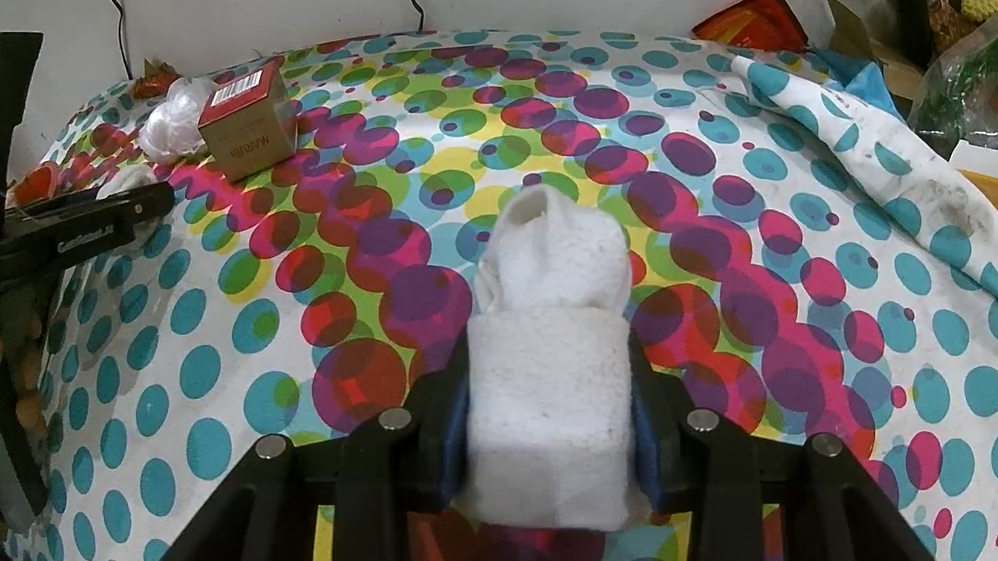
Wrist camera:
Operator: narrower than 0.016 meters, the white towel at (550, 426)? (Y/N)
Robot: N.
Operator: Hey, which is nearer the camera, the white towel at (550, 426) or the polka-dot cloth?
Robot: It's the white towel.
